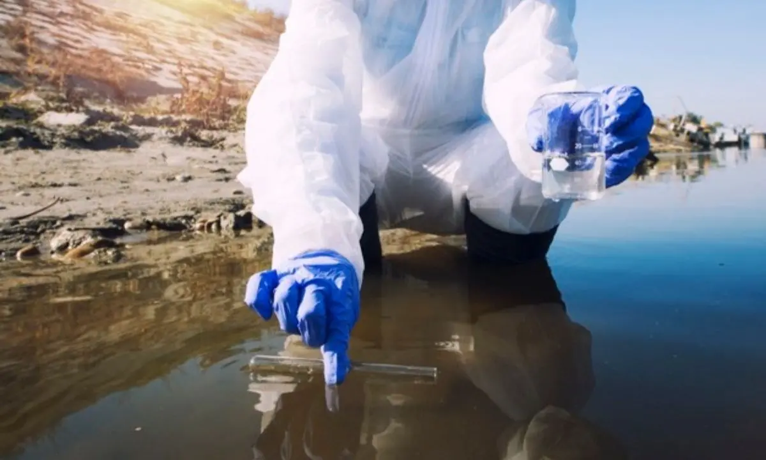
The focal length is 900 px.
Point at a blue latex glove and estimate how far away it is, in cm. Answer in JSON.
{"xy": [311, 304], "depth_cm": 73.6}
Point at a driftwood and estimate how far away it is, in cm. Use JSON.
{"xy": [37, 211], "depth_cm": 172.6}
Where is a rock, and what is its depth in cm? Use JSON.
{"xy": [89, 248], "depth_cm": 147.1}
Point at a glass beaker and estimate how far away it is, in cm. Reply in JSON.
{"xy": [573, 145], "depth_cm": 89.0}
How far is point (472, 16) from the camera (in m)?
1.180
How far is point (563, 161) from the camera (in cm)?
88.5
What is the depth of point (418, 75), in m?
1.196
